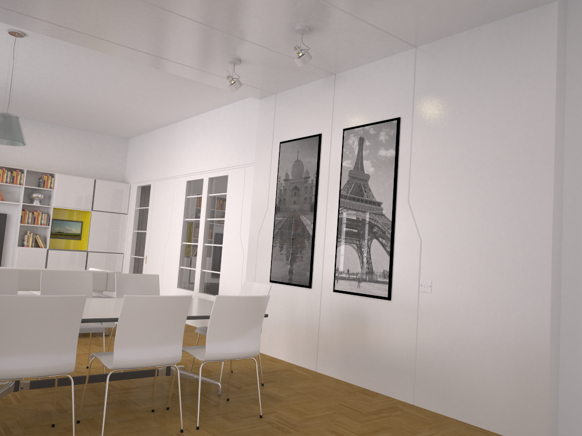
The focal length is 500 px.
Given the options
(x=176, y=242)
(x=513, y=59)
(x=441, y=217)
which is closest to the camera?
(x=513, y=59)

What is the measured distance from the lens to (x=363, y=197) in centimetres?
518

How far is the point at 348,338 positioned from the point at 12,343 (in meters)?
3.23

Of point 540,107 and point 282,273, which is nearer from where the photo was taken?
point 540,107

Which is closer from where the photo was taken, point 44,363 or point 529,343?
point 44,363

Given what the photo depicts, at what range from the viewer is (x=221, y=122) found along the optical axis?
8001 mm

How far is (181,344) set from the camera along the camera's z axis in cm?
347

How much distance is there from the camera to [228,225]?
7496mm

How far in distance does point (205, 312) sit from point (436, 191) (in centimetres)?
228

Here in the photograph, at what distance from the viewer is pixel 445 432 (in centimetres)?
378

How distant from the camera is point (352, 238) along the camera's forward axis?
5237mm

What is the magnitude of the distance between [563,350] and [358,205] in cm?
227

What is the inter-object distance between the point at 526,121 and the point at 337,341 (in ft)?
9.20

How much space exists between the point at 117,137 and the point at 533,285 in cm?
935

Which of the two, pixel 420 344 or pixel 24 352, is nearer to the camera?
pixel 24 352

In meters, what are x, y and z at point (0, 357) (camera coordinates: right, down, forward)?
(-1.60, 0.83, 2.77)

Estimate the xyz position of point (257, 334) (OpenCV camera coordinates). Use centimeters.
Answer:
(-26, 97, 385)

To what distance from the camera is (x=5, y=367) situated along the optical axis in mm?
2777

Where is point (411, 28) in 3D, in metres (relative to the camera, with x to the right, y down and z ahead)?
(1.07, -1.59, 4.49)

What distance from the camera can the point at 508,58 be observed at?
411 centimetres

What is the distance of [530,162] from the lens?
3.88 m

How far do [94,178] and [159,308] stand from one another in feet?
26.7

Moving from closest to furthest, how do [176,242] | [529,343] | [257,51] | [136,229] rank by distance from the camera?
[529,343] → [257,51] → [176,242] → [136,229]
